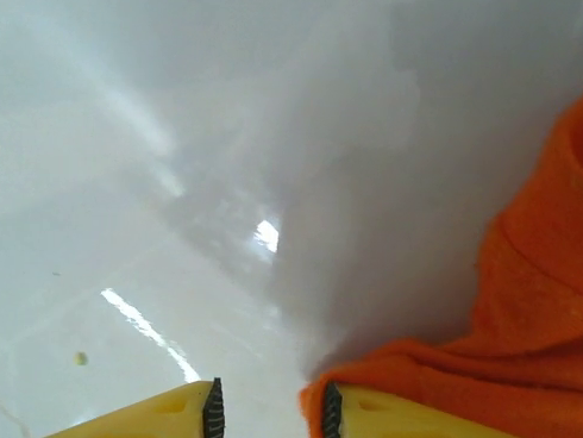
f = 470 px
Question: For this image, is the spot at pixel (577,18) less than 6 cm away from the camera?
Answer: No.

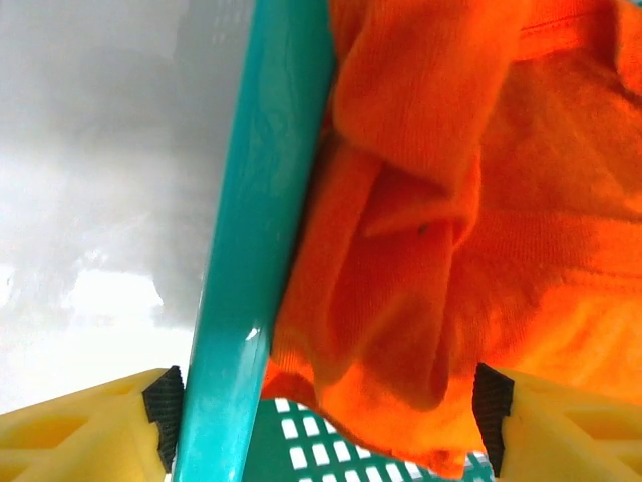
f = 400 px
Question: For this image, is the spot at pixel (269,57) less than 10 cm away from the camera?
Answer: Yes.

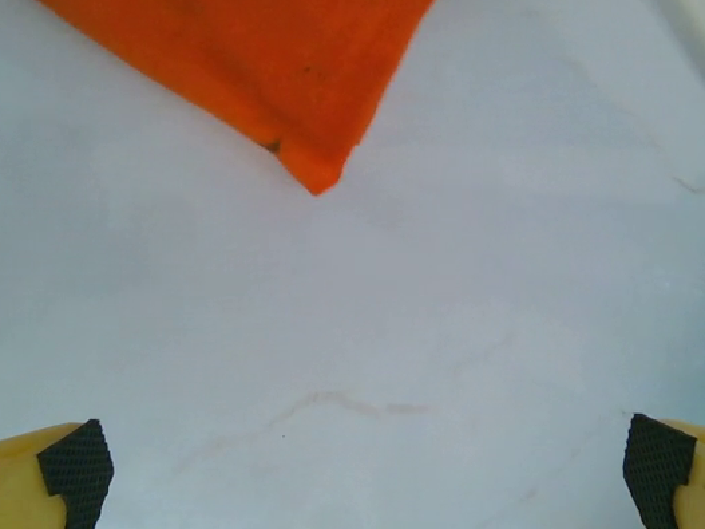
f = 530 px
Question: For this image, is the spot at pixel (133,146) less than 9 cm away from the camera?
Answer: No.

